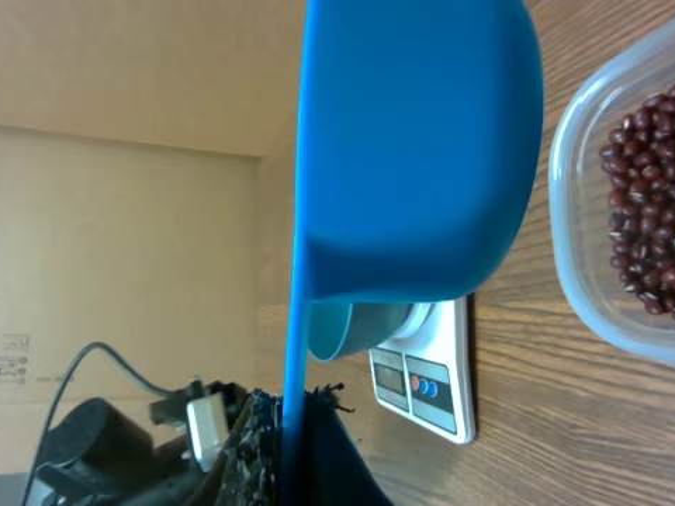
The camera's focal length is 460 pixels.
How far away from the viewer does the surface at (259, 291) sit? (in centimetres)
118.2 centimetres from the camera.
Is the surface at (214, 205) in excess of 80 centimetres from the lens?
yes
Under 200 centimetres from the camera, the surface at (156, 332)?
yes
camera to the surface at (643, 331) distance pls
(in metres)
The surface at (643, 331) sits about 0.184 metres away.
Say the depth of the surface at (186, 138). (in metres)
It's about 1.028 metres away.
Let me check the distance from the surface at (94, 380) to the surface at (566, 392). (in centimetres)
Around 104.7 centimetres, point to point.
